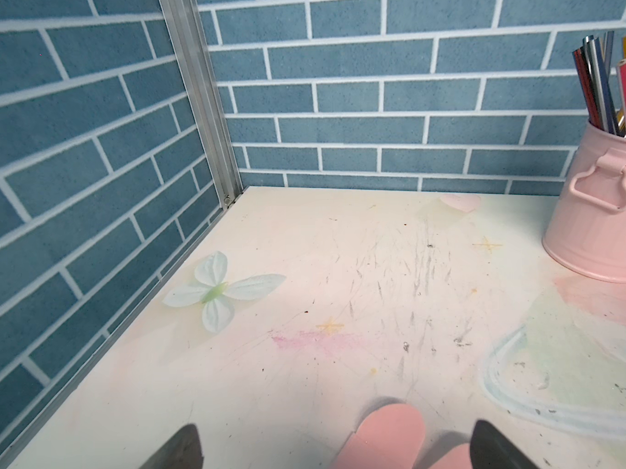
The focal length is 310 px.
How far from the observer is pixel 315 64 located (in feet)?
1.43

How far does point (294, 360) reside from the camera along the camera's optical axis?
245mm

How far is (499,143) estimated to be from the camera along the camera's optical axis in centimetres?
41.6

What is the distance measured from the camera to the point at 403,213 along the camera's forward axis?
0.40m

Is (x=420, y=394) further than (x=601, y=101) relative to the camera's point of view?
No

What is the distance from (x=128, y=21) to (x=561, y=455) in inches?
20.91

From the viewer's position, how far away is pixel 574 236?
0.903ft

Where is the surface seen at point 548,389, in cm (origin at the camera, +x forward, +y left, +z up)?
(19.8, -16.5, -10.1)

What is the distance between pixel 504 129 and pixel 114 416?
50.6 centimetres

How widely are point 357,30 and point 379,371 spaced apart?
378 mm

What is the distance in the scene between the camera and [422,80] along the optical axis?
408mm

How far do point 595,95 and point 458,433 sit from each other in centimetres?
27.0

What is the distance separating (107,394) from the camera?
241 millimetres

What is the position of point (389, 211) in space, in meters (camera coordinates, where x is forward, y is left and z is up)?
(0.406, -0.103, 0.026)

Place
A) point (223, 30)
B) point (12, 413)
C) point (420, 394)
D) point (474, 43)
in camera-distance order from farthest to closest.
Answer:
1. point (223, 30)
2. point (474, 43)
3. point (12, 413)
4. point (420, 394)

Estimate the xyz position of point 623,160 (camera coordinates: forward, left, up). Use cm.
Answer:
(22.8, -24.1, 5.3)

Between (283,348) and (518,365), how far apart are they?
0.18 metres

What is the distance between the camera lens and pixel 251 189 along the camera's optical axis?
0.50 m

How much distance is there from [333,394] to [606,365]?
201 mm

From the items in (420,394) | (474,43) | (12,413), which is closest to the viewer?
(420,394)

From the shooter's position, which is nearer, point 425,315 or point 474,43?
point 425,315

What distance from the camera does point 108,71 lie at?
35.0 cm

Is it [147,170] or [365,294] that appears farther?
[147,170]
